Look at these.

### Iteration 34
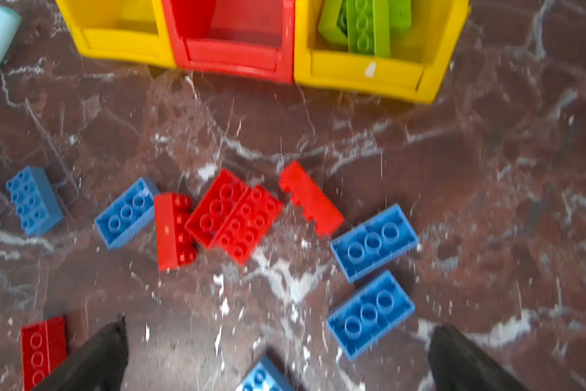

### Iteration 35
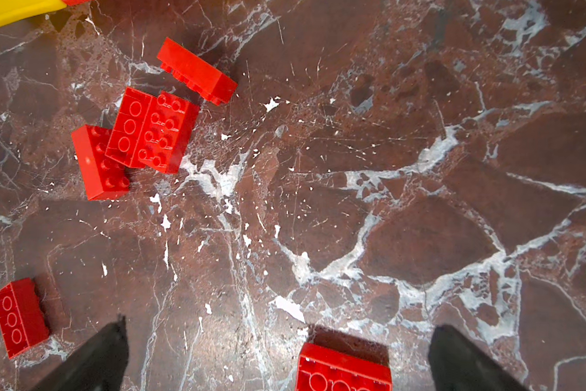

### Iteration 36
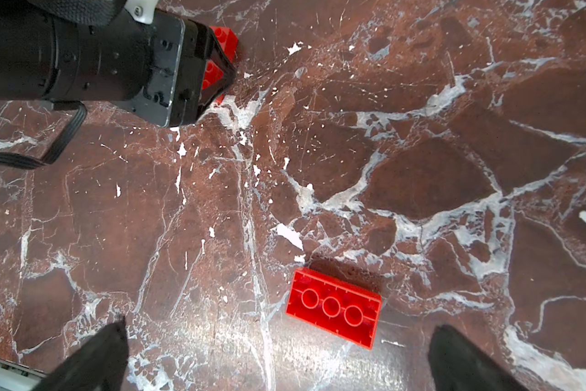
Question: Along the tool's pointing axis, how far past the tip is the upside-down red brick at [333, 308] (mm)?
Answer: 95

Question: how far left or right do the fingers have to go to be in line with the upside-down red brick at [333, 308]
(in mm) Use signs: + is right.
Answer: 42

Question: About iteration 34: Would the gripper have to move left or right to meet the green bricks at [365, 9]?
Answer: right

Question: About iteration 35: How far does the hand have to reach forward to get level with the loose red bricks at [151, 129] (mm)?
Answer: 198

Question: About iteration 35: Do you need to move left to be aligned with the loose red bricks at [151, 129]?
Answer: yes

